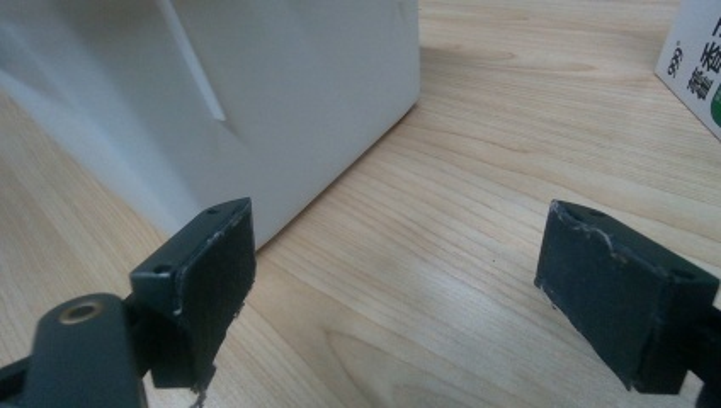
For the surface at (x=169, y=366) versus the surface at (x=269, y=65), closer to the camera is the surface at (x=169, y=366).
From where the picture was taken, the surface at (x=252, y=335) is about 13.9 centimeters away.
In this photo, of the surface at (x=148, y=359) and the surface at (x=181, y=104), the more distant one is the surface at (x=181, y=104).
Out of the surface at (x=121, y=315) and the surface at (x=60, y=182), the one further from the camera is the surface at (x=60, y=182).
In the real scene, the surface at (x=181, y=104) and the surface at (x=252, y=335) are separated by 8.5 centimeters, point to point.
